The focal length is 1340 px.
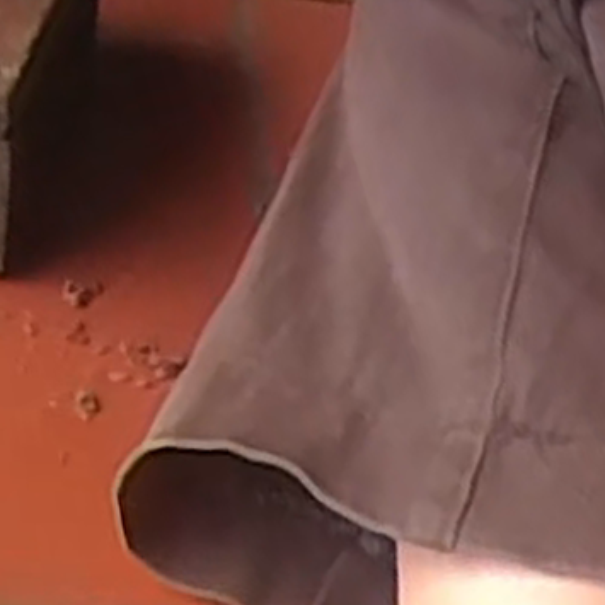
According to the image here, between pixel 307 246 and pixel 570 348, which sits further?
pixel 307 246

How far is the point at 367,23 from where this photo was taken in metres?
0.448

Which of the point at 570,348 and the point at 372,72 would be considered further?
the point at 372,72

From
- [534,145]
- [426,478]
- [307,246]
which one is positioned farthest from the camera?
[307,246]

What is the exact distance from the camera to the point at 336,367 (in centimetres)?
37.3

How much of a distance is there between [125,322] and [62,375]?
0.147 feet

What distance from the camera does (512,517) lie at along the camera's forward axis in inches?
12.52

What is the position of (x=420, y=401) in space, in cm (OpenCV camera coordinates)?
(3.0, 2.5, 35.2)

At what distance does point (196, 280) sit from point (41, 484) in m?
0.140

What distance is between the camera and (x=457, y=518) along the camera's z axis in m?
0.319

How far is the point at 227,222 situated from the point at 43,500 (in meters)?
0.217

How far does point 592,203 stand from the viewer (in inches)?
14.76

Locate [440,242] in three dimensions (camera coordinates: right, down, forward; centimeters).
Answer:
(3.8, -1.7, 37.4)

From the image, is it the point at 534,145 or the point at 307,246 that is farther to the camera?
the point at 307,246

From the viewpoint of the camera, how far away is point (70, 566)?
0.401 m

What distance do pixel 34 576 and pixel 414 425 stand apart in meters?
0.128

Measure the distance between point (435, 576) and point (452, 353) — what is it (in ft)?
0.199

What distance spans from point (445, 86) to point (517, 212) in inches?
2.07

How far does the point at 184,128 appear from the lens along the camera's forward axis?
646 mm

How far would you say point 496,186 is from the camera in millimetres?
376

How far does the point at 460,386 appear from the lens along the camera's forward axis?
1.134ft

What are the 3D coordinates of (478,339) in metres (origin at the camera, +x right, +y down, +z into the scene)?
(0.045, 0.009, 0.352)

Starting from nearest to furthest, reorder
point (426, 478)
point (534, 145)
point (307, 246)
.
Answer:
1. point (426, 478)
2. point (534, 145)
3. point (307, 246)
